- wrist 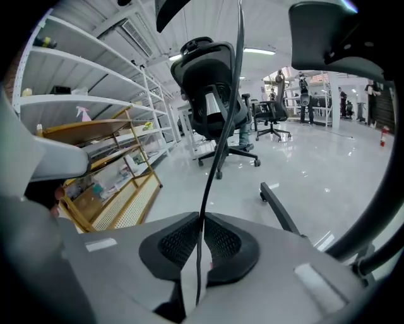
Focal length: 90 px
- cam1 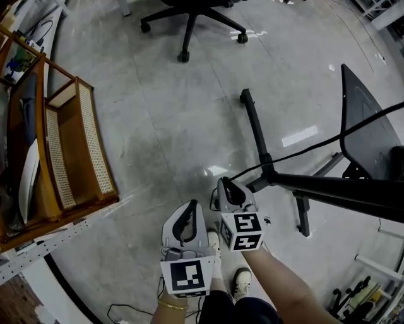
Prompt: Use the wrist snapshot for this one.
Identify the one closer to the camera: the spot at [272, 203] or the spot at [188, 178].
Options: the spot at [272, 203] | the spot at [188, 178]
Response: the spot at [272, 203]

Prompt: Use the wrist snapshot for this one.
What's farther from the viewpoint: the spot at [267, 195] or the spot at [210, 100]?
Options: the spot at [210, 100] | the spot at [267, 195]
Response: the spot at [210, 100]

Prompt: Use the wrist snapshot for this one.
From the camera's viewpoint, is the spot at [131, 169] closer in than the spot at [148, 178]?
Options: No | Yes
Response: No

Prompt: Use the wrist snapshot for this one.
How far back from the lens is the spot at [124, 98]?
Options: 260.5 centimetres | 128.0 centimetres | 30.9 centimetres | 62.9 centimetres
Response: 128.0 centimetres

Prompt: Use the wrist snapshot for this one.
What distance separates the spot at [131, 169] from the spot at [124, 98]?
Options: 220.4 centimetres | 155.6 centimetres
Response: 155.6 centimetres

